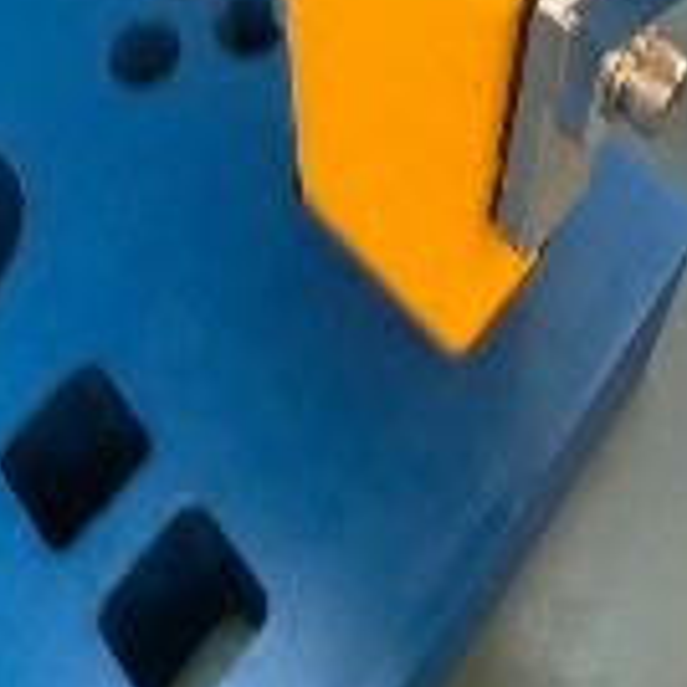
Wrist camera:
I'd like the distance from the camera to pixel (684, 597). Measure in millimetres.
~187 mm

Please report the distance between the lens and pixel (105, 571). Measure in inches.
~5.8 in

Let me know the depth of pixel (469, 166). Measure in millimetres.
~124 mm

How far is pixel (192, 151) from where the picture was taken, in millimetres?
~182 mm

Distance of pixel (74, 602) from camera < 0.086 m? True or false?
false

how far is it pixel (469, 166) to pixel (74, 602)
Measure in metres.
~0.088 m

